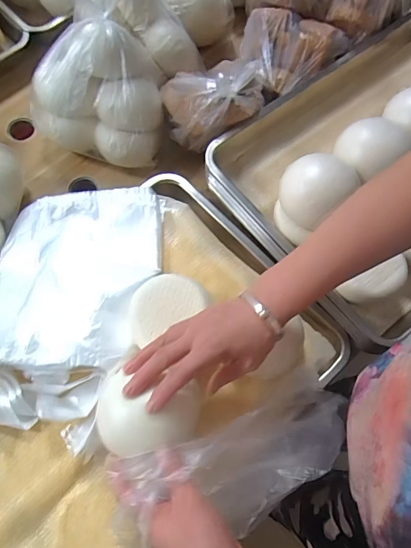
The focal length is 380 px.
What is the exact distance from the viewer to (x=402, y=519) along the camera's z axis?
0.661 feet

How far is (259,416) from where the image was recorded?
0.374 meters

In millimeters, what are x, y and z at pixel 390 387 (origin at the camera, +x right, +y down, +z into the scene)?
(140, 86, 275)

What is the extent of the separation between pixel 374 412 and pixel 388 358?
0.082m

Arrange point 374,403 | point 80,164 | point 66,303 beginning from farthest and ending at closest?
point 80,164 > point 66,303 > point 374,403

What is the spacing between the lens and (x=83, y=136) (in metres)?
0.644

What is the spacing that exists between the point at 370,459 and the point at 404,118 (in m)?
0.460

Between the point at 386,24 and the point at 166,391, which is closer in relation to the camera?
the point at 166,391

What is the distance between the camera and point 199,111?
58.0 centimetres

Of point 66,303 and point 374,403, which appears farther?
point 66,303

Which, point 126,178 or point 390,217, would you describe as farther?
point 126,178

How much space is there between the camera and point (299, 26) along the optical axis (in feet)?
2.160

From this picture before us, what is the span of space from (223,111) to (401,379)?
456 mm

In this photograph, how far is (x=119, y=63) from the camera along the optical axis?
58.2cm

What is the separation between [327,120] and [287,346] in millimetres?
420

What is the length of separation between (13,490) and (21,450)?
0.044 metres

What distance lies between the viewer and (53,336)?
0.452 meters

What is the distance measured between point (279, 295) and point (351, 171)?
0.770ft

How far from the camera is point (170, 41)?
658mm

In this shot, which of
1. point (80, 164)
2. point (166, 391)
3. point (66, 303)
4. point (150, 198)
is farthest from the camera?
point (80, 164)

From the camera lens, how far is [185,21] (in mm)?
729

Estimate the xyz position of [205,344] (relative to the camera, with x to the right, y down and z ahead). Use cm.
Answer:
(0.0, 6.7, 34.4)

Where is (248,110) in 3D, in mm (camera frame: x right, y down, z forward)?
(65, -240, 594)
